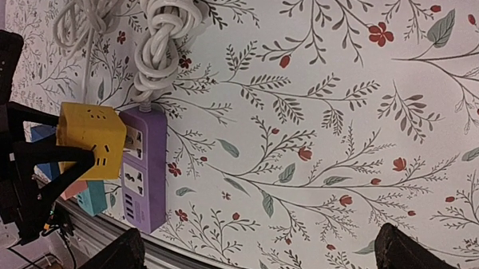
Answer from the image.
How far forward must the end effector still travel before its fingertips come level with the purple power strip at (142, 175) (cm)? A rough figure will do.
16cm.
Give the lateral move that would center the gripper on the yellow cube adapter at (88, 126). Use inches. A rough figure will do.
6in left.
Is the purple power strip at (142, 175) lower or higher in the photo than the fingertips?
Higher.
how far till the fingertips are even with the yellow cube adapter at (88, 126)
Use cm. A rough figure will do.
12cm.
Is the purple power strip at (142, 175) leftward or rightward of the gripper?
Left.
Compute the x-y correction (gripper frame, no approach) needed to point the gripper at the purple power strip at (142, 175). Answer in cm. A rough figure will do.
13cm left; 10cm down.
